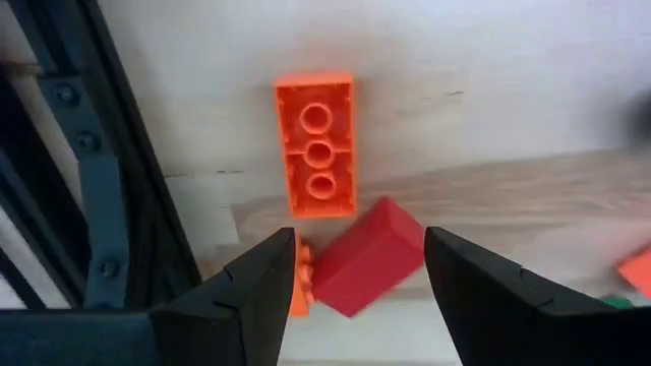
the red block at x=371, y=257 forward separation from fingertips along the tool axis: 48 millimetres
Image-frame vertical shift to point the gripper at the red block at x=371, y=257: down
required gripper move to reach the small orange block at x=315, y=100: 16 millimetres left / 42 millimetres up / 52 millimetres forward
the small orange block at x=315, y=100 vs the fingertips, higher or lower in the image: higher
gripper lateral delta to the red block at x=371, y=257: 12 millimetres right
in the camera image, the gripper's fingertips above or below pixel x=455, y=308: above
